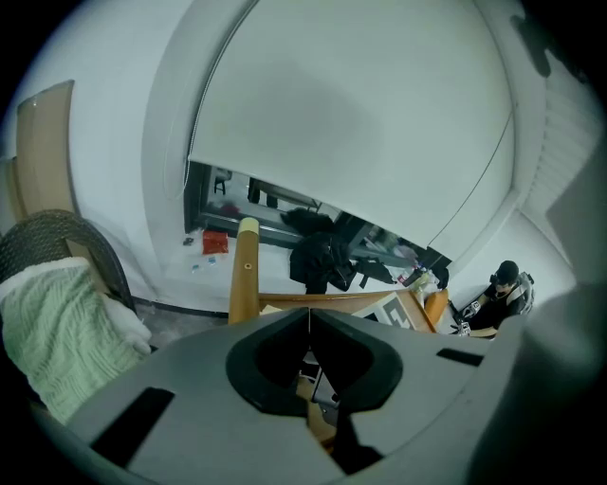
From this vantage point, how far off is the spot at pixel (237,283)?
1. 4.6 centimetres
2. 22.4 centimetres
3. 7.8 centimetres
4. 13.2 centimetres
4
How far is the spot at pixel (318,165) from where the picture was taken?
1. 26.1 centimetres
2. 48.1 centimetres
2
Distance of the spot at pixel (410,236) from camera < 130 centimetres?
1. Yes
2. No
1
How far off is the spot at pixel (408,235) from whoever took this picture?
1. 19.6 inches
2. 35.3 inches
2
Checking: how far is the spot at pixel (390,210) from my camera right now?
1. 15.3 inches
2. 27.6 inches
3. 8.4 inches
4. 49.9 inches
2
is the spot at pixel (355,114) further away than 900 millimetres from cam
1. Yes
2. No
2
